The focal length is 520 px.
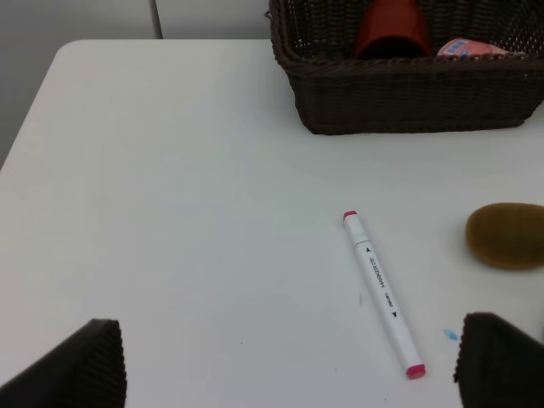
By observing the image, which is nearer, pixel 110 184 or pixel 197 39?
pixel 110 184

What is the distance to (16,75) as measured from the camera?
72.4cm

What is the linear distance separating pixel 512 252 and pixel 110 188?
366 millimetres

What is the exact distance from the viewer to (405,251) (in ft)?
1.489

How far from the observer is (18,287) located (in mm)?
434

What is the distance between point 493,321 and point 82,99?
1.867ft

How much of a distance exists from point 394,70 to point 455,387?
264 mm

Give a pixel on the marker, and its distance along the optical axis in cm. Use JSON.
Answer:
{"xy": [382, 291], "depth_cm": 41.9}

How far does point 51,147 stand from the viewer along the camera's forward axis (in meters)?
0.540

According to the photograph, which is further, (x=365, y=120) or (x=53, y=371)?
(x=365, y=120)

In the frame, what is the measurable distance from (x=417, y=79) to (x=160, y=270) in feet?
0.945

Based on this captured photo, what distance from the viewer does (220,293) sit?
42.8cm

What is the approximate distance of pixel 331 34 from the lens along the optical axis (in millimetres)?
637

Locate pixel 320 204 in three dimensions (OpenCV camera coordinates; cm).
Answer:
(4.7, 0.3, 48.8)

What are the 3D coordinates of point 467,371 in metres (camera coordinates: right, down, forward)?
(0.041, 0.036, 0.110)

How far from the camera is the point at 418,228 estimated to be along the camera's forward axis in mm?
470

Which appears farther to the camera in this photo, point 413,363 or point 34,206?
point 34,206

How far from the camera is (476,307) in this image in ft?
1.376
